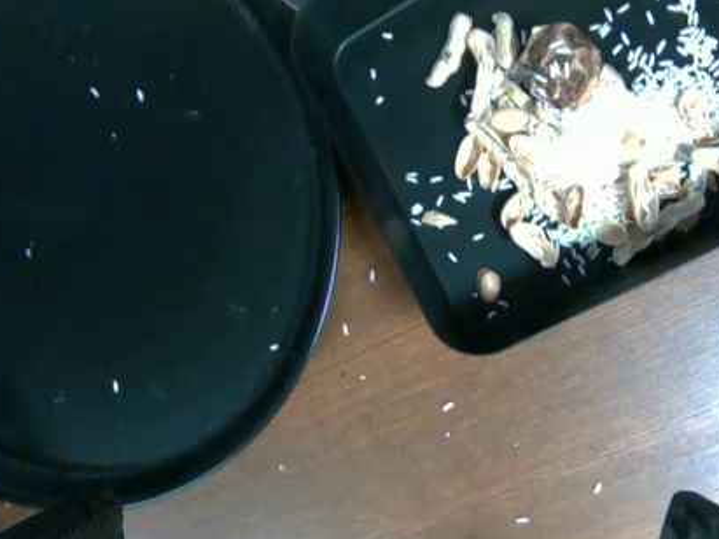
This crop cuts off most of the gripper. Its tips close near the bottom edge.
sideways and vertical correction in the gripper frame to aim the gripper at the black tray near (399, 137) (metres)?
0.004 right, 0.030 up
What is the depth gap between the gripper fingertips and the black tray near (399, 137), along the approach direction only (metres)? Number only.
0.239
